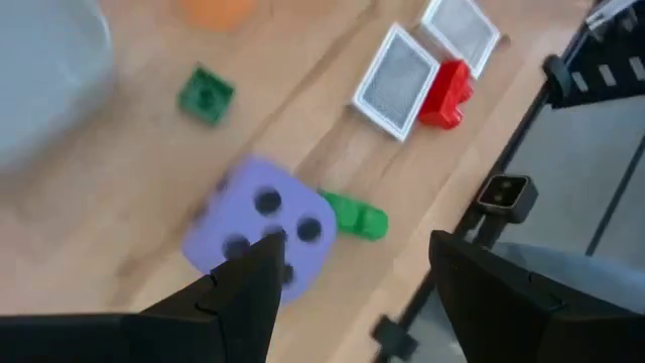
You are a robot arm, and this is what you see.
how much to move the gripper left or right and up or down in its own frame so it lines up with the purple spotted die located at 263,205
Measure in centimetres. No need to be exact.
5 cm left, 2 cm down
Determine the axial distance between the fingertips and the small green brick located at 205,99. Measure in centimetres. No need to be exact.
14 cm
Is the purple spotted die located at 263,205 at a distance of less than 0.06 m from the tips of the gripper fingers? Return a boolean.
false
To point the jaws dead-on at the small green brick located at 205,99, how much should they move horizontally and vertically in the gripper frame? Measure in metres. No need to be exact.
0.10 m left, 0.03 m up
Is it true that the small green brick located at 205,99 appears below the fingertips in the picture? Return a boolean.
false
